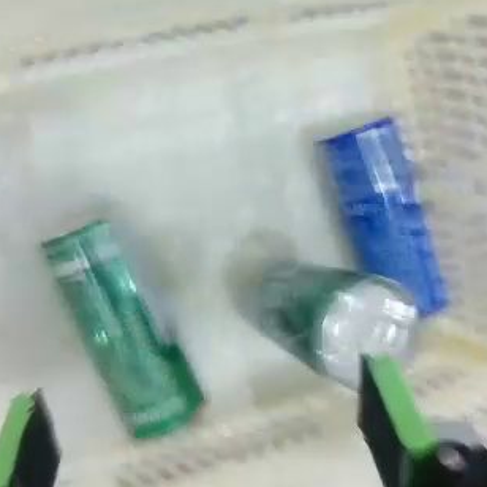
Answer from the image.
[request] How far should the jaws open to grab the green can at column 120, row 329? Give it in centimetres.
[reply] Just about 4.2 cm.
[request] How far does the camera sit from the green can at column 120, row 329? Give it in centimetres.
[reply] Close to 30.9 cm.
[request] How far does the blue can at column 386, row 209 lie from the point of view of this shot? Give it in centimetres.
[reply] It's roughly 32.5 cm from the lens.
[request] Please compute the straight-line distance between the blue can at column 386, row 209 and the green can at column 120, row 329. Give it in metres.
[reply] Just about 0.169 m.
